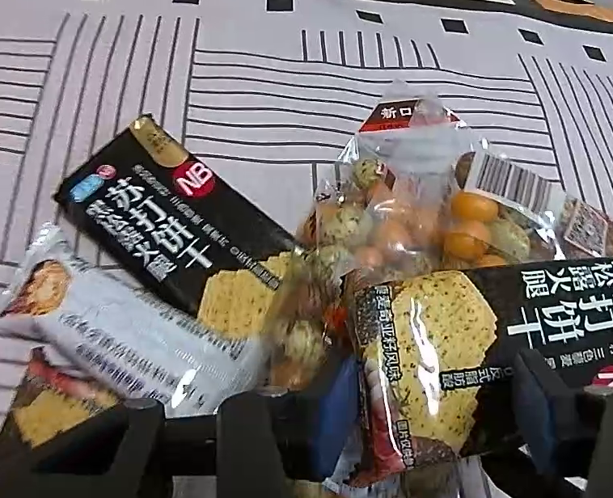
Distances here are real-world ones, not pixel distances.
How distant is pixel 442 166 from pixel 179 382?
13.6cm

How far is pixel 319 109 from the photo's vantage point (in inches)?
11.77

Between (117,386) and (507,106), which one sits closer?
(117,386)

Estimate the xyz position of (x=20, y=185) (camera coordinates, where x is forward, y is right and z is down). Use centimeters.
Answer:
(24.7, -12.9, -2.6)

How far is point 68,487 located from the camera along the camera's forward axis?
2.85 inches

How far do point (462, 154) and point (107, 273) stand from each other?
15.5 centimetres

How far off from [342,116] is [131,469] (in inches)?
9.60

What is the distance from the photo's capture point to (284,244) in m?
0.24

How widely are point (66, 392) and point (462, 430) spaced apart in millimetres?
135

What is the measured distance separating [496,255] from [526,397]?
10.6cm

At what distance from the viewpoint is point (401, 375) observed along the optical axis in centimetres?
14.8

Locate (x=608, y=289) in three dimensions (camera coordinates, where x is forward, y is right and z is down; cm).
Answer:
(16.5, 9.0, 1.3)

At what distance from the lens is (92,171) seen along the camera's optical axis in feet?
0.78

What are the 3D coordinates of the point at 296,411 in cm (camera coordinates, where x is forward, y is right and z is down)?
(10.4, -0.2, 2.8)

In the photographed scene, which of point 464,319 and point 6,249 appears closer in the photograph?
point 464,319

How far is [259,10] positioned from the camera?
1.095 ft

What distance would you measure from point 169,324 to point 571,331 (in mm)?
128

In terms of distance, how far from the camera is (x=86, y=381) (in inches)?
7.93

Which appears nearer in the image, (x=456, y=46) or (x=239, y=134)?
(x=239, y=134)

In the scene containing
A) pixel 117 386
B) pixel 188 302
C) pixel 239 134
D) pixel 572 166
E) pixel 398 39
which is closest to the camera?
pixel 117 386

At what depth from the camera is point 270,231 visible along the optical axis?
0.797 feet

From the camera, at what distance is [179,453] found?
9.7 centimetres

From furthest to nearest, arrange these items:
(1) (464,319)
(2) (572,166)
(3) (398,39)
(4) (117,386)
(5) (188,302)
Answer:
(3) (398,39) > (2) (572,166) > (5) (188,302) > (4) (117,386) > (1) (464,319)
